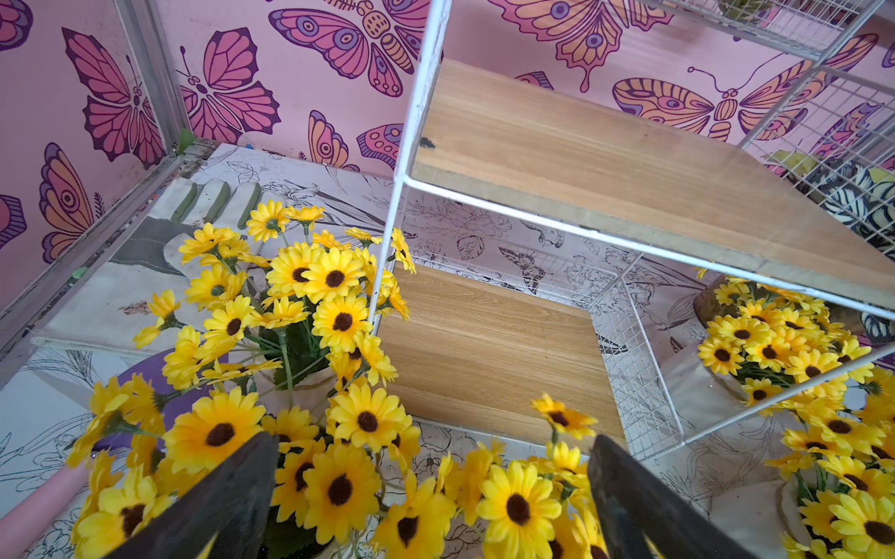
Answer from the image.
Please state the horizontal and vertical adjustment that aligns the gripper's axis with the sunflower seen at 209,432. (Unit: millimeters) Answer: 101 millimetres to the left, 36 millimetres down
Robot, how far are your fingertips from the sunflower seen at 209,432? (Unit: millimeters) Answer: roughly 113 millimetres
